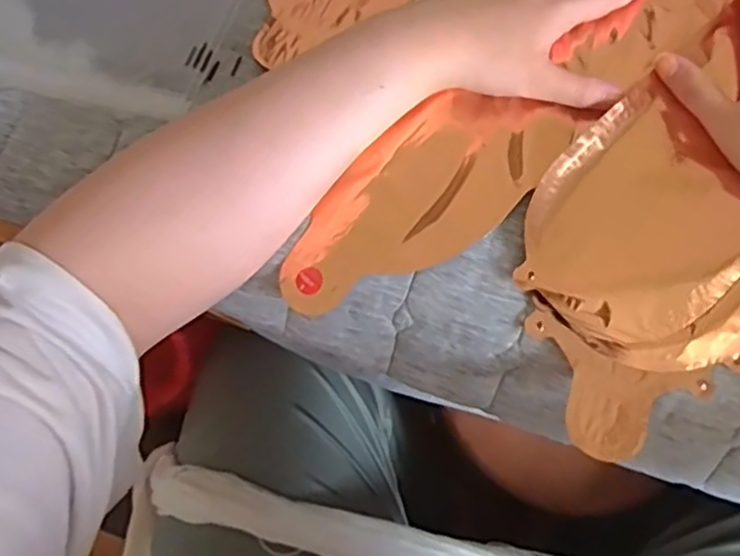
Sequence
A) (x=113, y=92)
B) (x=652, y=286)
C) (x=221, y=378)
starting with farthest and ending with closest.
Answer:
(x=221, y=378), (x=113, y=92), (x=652, y=286)

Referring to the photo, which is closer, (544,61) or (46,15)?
(544,61)

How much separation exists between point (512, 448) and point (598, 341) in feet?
1.055

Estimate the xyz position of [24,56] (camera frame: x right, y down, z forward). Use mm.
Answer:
(-215, -144, 449)

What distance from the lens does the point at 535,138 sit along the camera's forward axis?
0.390m

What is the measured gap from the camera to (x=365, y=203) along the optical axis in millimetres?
408

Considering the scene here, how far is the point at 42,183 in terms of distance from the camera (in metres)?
0.421

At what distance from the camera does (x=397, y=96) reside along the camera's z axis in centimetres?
36.6

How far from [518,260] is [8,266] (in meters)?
0.250

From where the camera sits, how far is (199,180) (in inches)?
13.94

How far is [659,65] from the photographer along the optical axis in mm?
368

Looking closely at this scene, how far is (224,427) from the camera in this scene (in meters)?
0.609

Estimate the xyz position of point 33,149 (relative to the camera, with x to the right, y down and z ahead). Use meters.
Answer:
(-0.196, -0.081, 0.430)

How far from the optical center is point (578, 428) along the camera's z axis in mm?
336

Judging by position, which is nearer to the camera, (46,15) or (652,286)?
(652,286)

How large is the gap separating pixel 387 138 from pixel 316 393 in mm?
271

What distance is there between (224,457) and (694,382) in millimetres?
398

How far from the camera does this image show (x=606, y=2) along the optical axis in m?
0.379

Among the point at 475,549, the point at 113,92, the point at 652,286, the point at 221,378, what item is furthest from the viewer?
the point at 221,378

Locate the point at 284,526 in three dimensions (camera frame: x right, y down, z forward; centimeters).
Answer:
(-5.5, 17.6, 53.8)

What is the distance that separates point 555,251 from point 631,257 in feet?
0.145

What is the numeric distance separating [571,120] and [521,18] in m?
0.069

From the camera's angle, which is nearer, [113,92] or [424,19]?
[424,19]
